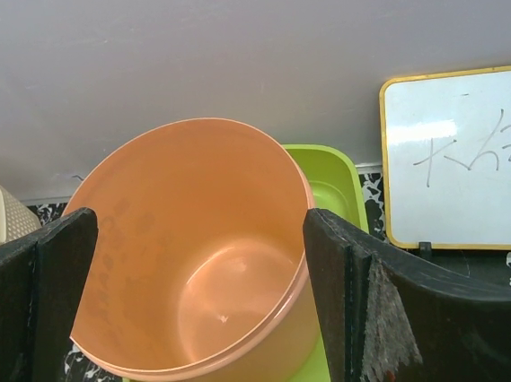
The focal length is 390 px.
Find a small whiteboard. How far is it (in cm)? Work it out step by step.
Pixel: (490, 131)
Endpoints: (490, 68), (490, 248)
Span in the image = 248 - 68 = 180 px
Physical span ≈ 21.0 cm
Depth = focal length · physical span / span in the image = 390 · 21.0 / 180 = 45.5 cm
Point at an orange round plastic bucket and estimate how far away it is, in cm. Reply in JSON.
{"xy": [197, 309], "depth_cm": 52.0}
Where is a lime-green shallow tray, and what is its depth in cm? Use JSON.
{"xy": [330, 170], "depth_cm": 55.6}
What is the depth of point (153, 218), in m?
0.47
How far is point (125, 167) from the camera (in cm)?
40.7
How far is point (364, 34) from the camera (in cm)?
43.9
